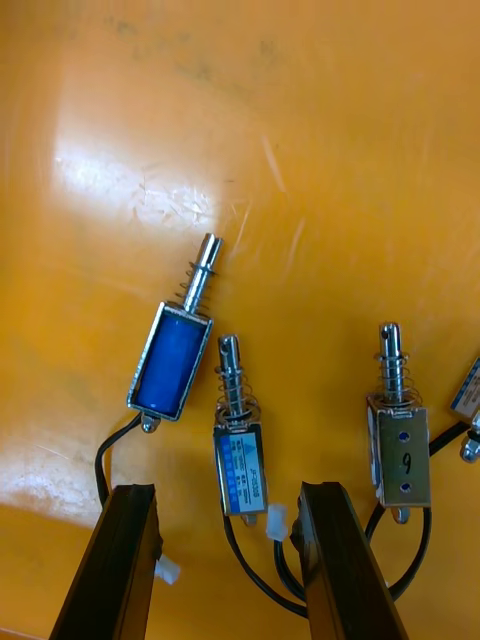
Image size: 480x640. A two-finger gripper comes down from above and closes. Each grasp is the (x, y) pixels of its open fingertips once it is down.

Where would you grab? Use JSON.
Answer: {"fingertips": [[344, 436], [437, 427]]}

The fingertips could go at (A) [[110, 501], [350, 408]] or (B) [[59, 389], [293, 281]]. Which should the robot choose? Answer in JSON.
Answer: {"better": "B", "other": "misses"}

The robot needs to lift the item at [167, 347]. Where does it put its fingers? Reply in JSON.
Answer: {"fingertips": [[67, 371], [285, 313]]}

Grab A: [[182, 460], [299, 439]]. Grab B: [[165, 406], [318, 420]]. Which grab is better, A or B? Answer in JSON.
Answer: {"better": "A", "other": "blocked"}

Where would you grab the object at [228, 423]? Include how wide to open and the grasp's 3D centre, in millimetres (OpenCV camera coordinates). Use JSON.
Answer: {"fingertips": [[179, 463], [295, 402]], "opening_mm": 41, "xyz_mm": [2, 38, 121]}

